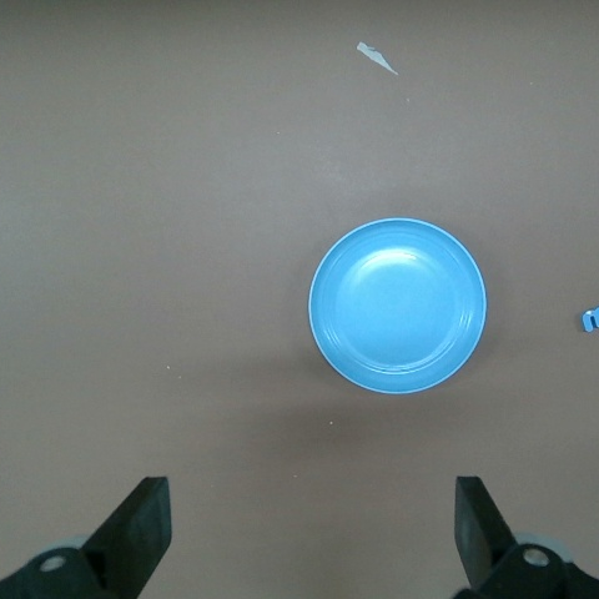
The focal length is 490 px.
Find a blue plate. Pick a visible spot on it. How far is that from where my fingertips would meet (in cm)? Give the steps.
Where the fingertips would meet: pixel (314, 487), depth ~ 16.4 cm
Blue plate: pixel (399, 306), depth ~ 55.7 cm
Forward = object depth - fingertip depth = 55.7 - 16.4 = 39.3 cm
Right of the fingertips ~ 7.4 cm
Down from the fingertips ~ -6.1 cm
Straight-line distance = sqrt(forward**2 + right**2 + down**2) = sqrt(39.3**2 + 7.4**2 + (-6.1)**2) = 40.5 cm
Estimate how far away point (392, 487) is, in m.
0.589
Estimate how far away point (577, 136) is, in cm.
54.0
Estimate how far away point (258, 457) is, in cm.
58.7
